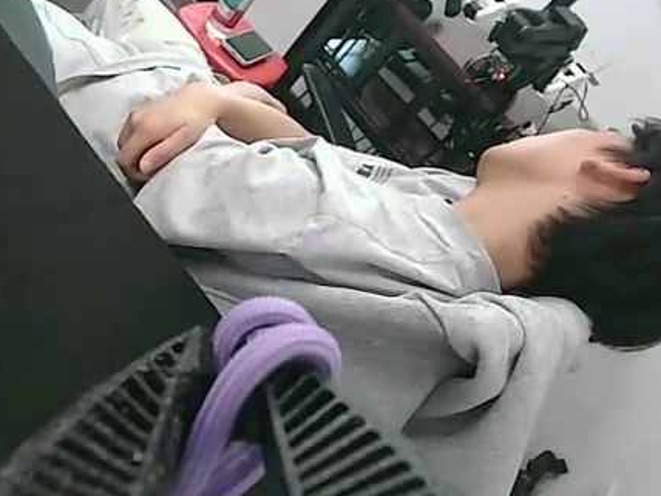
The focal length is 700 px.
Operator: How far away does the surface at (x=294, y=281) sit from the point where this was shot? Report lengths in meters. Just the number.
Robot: 0.640
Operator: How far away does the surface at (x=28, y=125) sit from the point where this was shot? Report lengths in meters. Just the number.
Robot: 0.579
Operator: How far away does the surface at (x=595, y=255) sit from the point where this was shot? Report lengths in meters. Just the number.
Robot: 0.730
